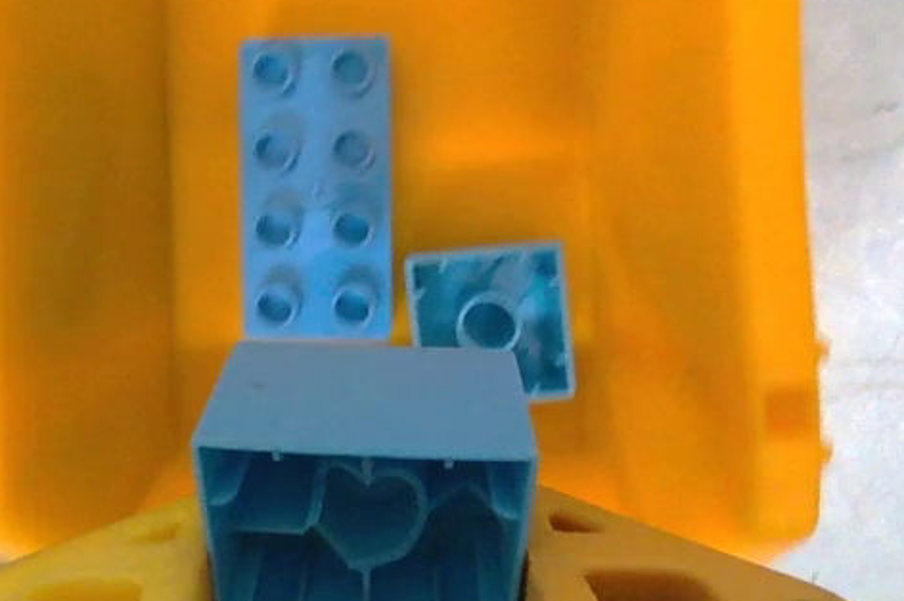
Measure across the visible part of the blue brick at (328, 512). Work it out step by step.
Actual span ≈ 3.0 cm
Edge pixels: (201, 505), (526, 524)
Apparent span = √((526 − 201)² + (524 − 505)²) = 326 px
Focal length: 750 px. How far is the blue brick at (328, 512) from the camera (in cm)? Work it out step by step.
Distance from the camera = focal length × actual span ÷ apparent span = 750 × 3.0 ÷ 326 = 6.9 cm
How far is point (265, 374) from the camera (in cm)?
7.7
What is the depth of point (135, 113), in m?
0.156
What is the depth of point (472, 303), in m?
0.153
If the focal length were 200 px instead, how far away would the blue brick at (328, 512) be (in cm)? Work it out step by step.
Distance from the camera = focal length × actual span ÷ apparent span = 200 × 3.0 ÷ 326 = 1.8 cm
